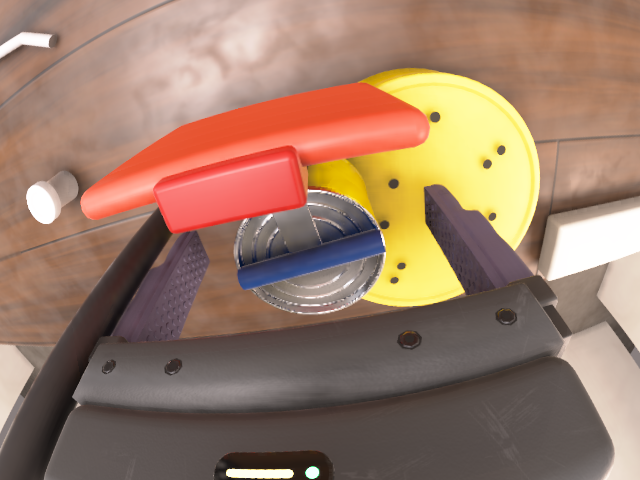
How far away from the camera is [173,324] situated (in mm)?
115

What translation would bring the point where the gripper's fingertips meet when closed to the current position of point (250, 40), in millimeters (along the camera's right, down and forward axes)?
(-37, -113, 13)

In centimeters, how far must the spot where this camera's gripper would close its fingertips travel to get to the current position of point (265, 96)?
9.3

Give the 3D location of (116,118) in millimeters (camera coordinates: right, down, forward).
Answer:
(-143, -86, 185)

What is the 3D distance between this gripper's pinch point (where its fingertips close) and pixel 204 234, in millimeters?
119

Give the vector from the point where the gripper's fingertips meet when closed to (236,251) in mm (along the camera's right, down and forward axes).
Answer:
(-29, 11, -27)

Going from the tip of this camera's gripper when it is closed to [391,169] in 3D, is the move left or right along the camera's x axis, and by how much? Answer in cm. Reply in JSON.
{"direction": "right", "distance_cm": 4.3}

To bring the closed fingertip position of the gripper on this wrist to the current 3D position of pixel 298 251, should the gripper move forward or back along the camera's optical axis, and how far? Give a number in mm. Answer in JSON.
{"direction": "back", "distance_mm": 25}

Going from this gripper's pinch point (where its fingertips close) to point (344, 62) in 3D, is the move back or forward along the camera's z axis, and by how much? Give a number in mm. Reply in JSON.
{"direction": "forward", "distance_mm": 22}

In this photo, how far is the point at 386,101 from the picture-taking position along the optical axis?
3.14 inches

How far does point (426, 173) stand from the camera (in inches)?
6.64

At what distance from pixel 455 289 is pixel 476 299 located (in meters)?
0.166

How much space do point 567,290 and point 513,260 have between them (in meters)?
1.739

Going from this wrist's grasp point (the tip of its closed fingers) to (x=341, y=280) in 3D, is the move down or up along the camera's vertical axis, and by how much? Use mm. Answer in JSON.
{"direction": "down", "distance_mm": 24}

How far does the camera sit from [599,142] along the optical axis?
0.194 m

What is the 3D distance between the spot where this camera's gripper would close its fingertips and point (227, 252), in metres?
0.117

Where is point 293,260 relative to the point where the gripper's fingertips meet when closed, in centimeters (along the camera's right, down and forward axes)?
(-0.5, 1.5, -2.8)

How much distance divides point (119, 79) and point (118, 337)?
178mm

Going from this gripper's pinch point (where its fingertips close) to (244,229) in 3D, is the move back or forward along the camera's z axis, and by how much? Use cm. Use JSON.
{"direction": "back", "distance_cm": 2.8}

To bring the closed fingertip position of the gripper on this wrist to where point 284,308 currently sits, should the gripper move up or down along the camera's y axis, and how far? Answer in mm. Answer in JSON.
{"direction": "down", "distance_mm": 38}
